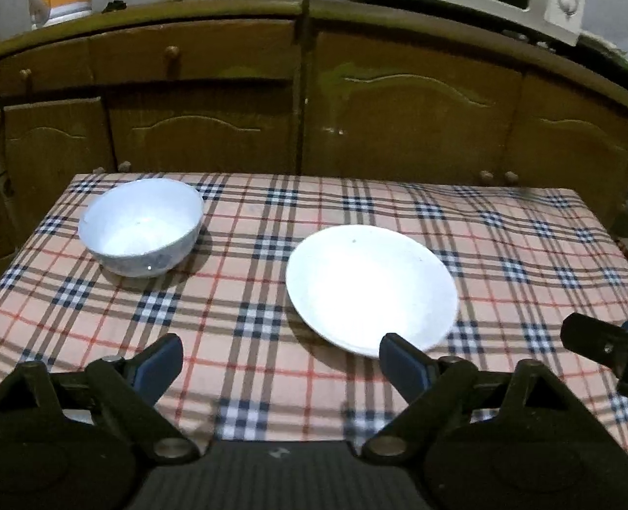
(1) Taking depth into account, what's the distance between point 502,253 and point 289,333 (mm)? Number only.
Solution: 303
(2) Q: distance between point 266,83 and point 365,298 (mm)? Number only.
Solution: 420
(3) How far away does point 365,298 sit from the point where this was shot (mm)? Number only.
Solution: 352
